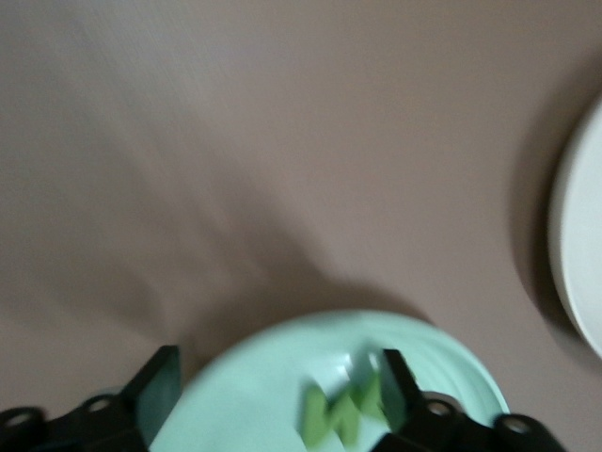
measured fingertip distance to the plate at (241, 405) - 0.04m.
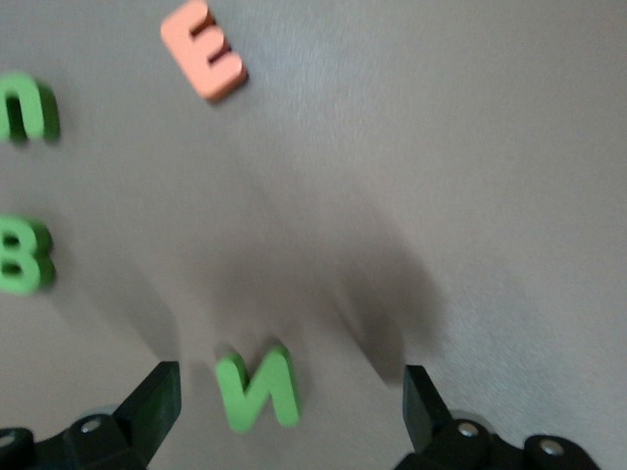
measured fingertip distance to the orange letter at (197, 43) - 0.14m.
